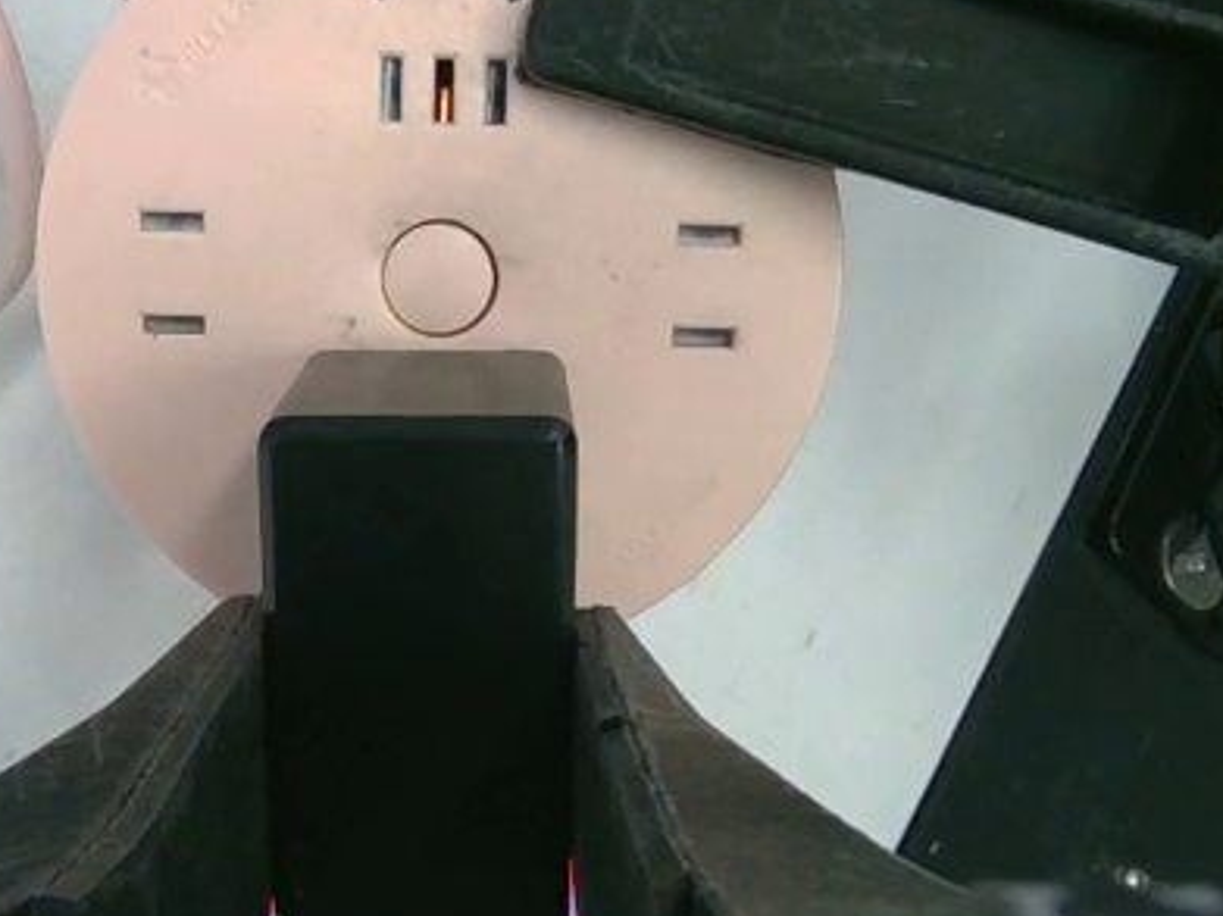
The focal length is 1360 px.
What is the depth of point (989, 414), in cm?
42.5
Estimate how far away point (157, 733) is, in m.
0.10
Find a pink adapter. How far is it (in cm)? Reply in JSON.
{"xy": [326, 192], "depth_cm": 16.4}
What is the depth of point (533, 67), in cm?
15.6
